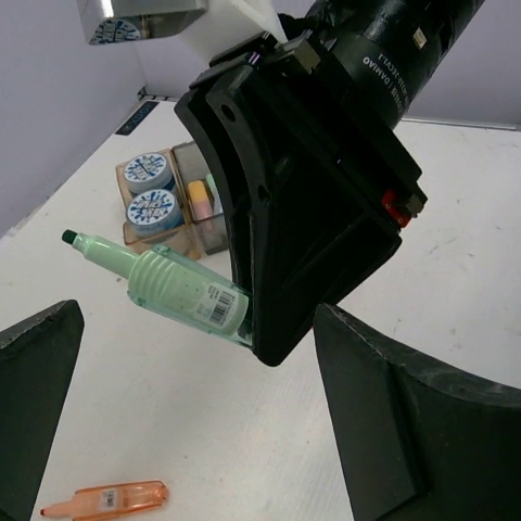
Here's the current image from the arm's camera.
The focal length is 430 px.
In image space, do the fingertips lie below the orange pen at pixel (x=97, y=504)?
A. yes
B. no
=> B. no
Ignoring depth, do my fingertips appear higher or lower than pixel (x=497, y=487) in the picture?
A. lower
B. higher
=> B. higher
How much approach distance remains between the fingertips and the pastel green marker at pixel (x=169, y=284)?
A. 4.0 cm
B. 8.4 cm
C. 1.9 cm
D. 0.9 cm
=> C. 1.9 cm
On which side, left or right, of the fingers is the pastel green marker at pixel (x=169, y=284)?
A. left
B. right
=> A. left
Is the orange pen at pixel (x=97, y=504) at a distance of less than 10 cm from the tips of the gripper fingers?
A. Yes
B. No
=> B. No
